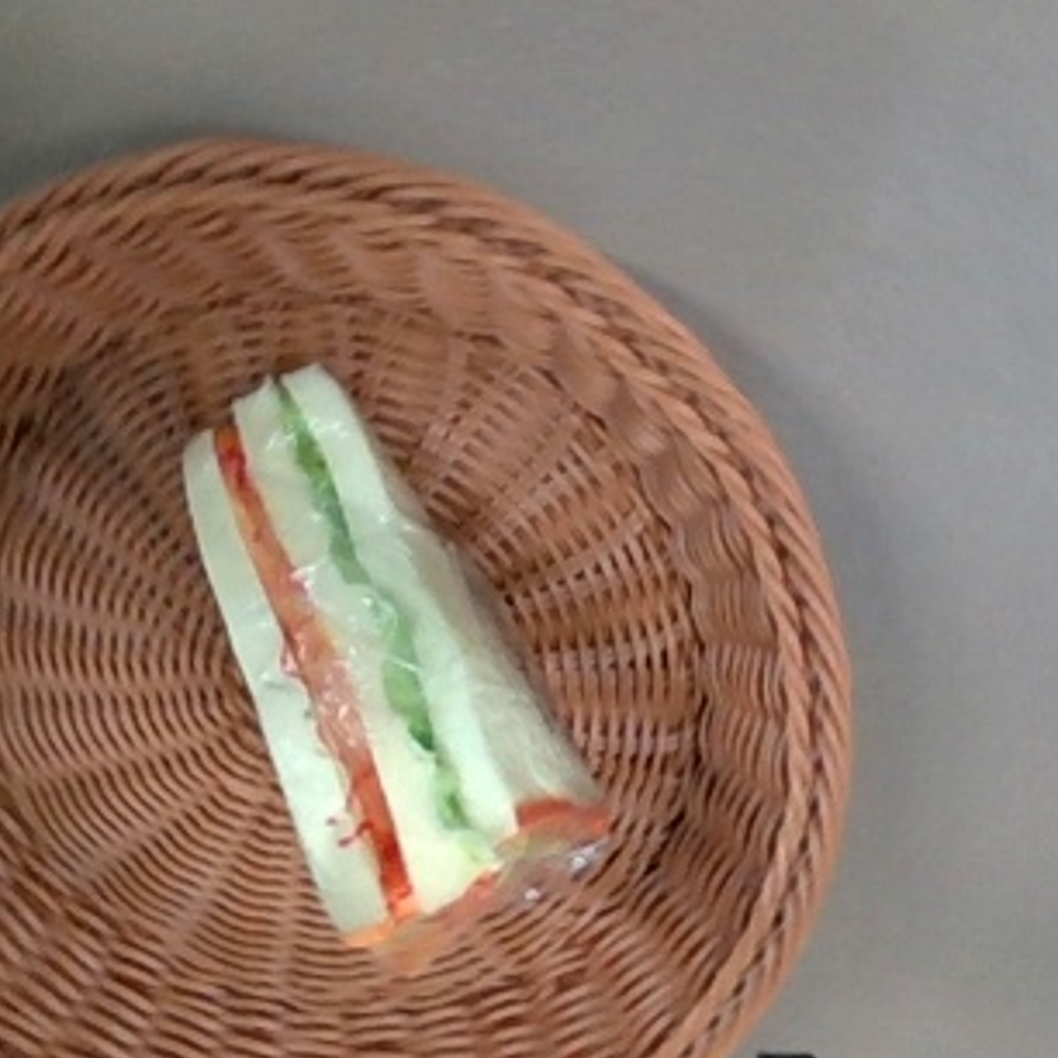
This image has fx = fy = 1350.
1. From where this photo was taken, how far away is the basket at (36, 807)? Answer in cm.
39 cm
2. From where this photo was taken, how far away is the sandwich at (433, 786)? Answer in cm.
29 cm
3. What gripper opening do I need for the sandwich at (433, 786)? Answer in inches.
2 in
